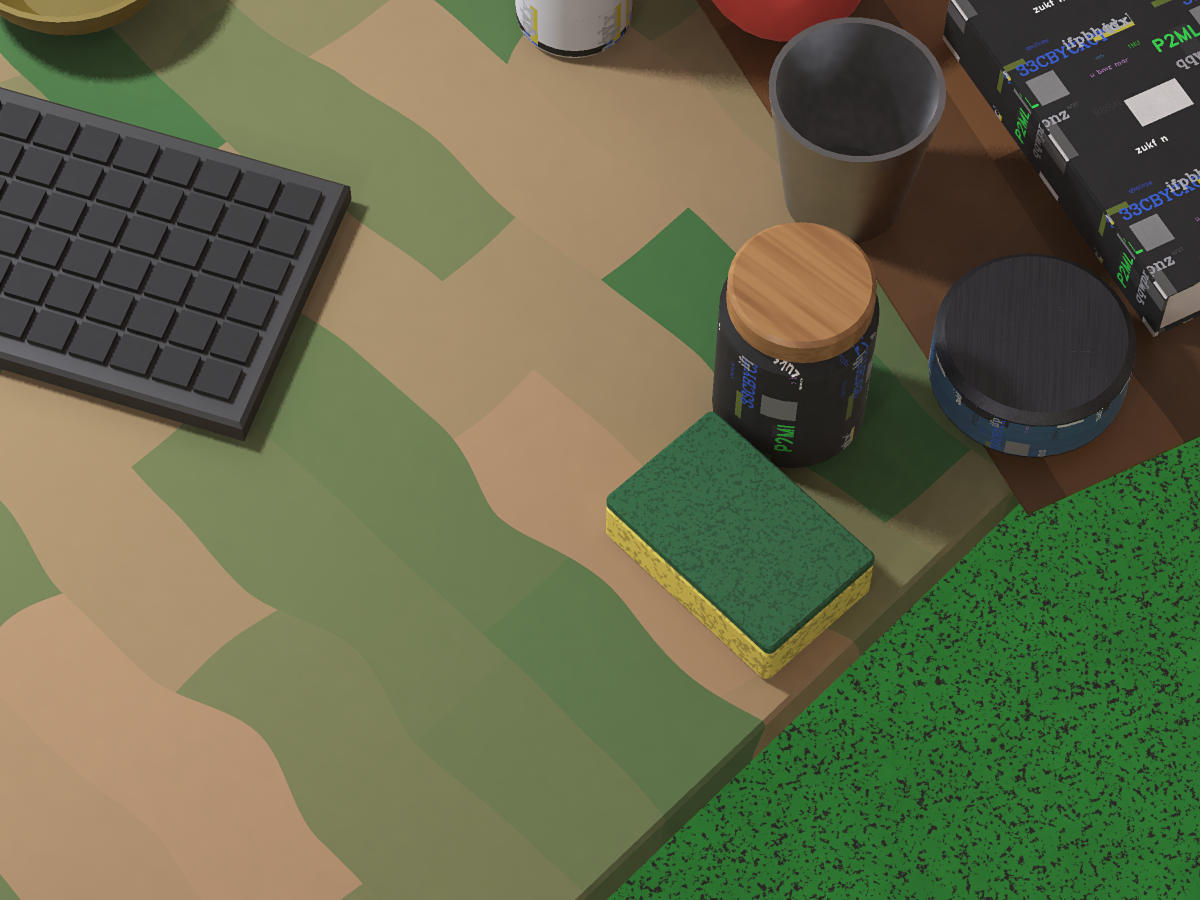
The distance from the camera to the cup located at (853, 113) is 1.46 meters.
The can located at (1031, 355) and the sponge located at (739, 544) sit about 0.15 meters from each other.
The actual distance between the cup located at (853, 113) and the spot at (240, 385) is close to 0.30 meters.
